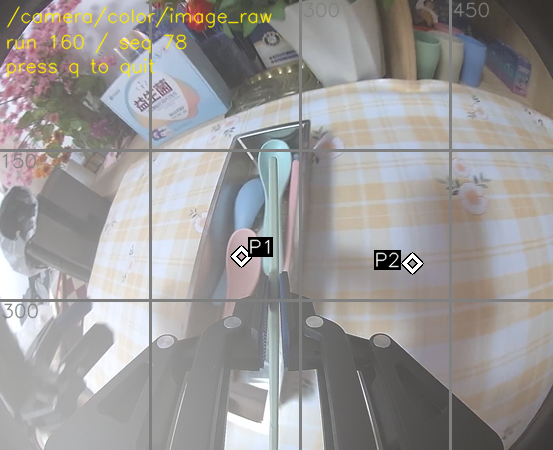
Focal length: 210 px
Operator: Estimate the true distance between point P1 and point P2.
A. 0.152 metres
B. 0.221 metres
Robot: A. 0.152 metres
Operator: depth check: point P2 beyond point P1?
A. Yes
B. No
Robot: B. No
